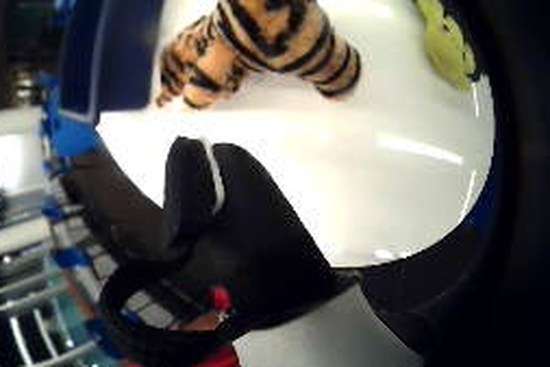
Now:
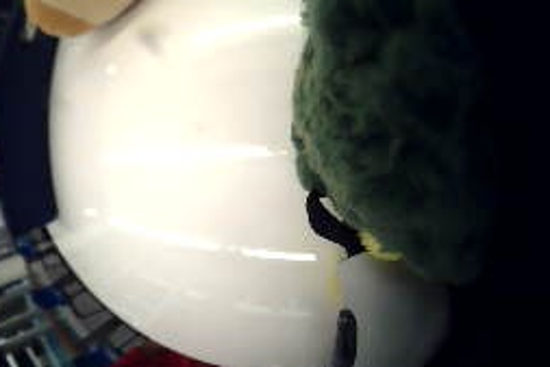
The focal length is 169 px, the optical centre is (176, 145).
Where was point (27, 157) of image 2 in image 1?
[137, 30]
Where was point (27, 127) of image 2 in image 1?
[143, 3]
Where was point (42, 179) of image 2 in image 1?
[145, 60]
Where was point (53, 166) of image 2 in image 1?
[159, 49]
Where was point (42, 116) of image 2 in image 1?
[157, 0]
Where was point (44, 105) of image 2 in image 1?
out of view
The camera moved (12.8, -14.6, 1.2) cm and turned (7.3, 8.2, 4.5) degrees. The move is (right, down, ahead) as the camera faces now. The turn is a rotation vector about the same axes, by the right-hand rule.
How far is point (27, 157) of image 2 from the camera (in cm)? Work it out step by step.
Match in image 1: (137, 30)
Lens distortion: too large to triangulate
Depth by eye ~ 19.9 cm
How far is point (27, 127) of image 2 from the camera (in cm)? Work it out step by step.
Match in image 1: (143, 3)
Lens distortion: too large to triangulate
Depth by eye ~ 19.3 cm
